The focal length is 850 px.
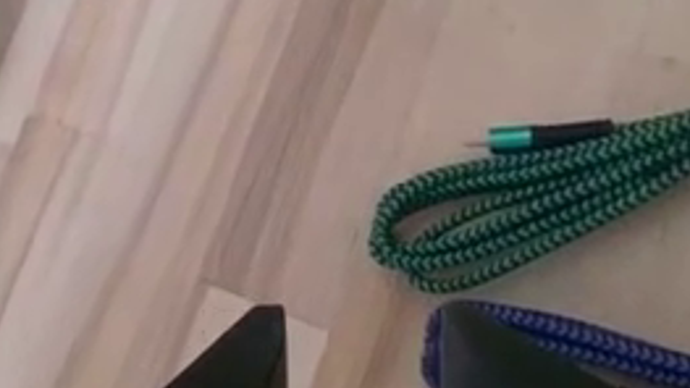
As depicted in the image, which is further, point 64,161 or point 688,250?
point 64,161

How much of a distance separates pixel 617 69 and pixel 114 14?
16.7cm

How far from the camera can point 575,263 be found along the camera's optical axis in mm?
205

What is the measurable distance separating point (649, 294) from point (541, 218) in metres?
0.03

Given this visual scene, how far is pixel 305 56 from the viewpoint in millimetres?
252

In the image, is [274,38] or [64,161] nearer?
[274,38]

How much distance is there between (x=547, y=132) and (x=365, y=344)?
7.1 cm

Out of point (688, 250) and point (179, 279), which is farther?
point (179, 279)

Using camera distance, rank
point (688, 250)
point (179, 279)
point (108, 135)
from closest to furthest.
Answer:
point (688, 250), point (179, 279), point (108, 135)

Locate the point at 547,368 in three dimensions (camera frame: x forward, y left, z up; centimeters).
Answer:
(8.6, -2.0, -1.7)

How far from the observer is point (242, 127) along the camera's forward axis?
25.5 cm

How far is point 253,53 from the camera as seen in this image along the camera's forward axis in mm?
261

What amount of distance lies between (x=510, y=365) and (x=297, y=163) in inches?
6.41

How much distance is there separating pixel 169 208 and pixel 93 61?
66 mm

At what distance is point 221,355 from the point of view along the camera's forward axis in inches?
3.51

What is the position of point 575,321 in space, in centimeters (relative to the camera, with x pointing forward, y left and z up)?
(19.4, -5.2, -2.9)

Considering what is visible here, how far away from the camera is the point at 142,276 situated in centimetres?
25.6

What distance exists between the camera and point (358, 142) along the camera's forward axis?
9.37 inches

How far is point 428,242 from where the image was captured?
0.21m

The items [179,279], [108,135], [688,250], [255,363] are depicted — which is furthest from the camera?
[108,135]

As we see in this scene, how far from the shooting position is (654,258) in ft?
0.65

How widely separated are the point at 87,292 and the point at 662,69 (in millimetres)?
177

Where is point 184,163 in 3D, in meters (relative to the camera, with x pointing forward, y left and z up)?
(0.260, 0.050, 0.009)
